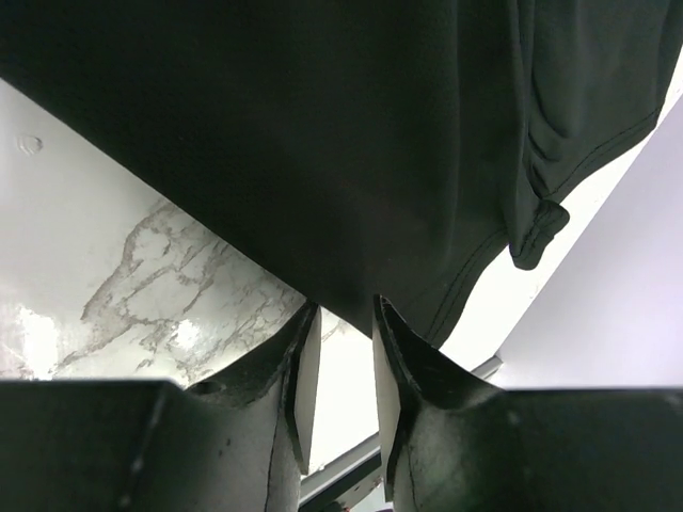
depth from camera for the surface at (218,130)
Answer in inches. I'd say 3.2 in.
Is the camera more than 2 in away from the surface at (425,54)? yes
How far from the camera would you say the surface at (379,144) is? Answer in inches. Approximately 4.5 in.
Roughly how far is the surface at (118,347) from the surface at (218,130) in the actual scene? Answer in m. Around 0.060 m.
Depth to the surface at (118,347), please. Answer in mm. The camera is 103 mm from the surface at (118,347).
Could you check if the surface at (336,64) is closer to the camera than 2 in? no
